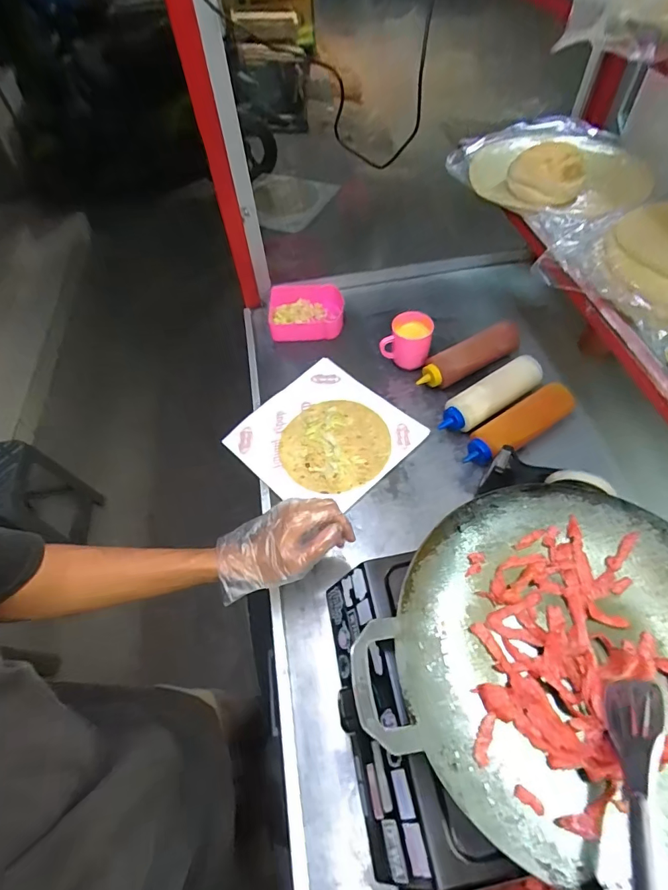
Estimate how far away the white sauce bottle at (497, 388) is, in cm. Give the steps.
Edge pixels: (438, 429), (539, 364)
Real size ≈ 19.9 cm
Apparent size = √((539 − 438)² + (429 − 364)²) = 120 px
Focal length ≈ 440 px
Depth = focal length × real size / apparent size = 440 × 19.9 / 120 = 73.0 cm
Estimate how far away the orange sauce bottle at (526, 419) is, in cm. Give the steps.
Edge pixels: (464, 461), (569, 391)
Real size ≈ 20.1 cm
Apparent size = √((569 − 464)² + (461 − 391)²) = 126 px
Depth = focal length × real size / apparent size = 440 × 20.1 / 126 = 70.2 cm
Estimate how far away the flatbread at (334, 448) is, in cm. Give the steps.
Edge pixels: (277, 448), (391, 448)
Real size ≈ 18.8 cm
Apparent size = 391 − 277 = 114 px
Depth = focal length × real size / apparent size = 440 × 18.8 / 114 = 72.6 cm
